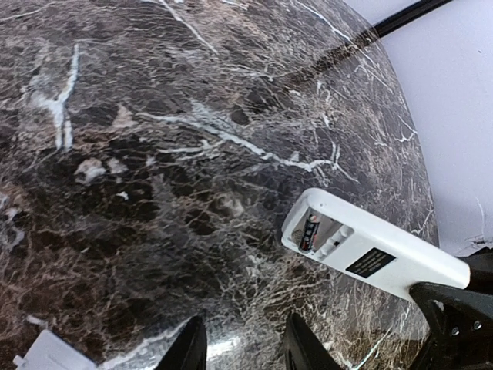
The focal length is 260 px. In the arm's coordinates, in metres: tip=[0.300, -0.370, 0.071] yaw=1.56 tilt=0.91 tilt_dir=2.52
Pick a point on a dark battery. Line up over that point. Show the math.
Dark battery: pixel (312, 223)
Spot straight below the gripper: (185, 306)
Gap right in the image ≈ 0.057 m
Gap up in the image ≈ 0.047 m
Image right, in the arm's axes = (cos(yaw), sin(yaw)) = (cos(1.56), sin(1.56)) = (0.011, 1.000)
Image up, in the arm's axes = (-sin(yaw), cos(yaw)) = (-1.000, 0.011)
Move = gap right × image right + gap up × image up = 0.057 × (0.011, 1.000) + 0.047 × (-1.000, 0.011) = (-0.046, 0.058) m
New position = tip + move = (0.300, -0.370) + (-0.046, 0.058) = (0.254, -0.312) m
Length of the move = √((-0.046)² + 0.058²) = 0.074 m
Lined up already (within 0.02 m)? 0.074 ≥ 0.02, so no
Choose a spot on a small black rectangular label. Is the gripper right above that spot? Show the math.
Small black rectangular label: pixel (375, 260)
Spot straight below the gripper: (185, 306)
Gap right in the image ≈ 0.090 m
Gap up in the image ≈ 0.022 m
Image right, in the arm's axes = (cos(yaw), sin(yaw)) = (cos(1.56), sin(1.56)) = (0.011, 1.000)
Image up, in the arm's axes = (-sin(yaw), cos(yaw)) = (-1.000, 0.011)
Move = gap right × image right + gap up × image up = 0.090 × (0.011, 1.000) + 0.022 × (-1.000, 0.011) = (-0.021, 0.090) m
New position = tip + move = (0.300, -0.370) + (-0.021, 0.090) = (0.279, -0.280) m
Length of the move = √((-0.021)² + 0.090²) = 0.092 m
Lined up (within 0.02 m)? 0.092 ≥ 0.02, so no
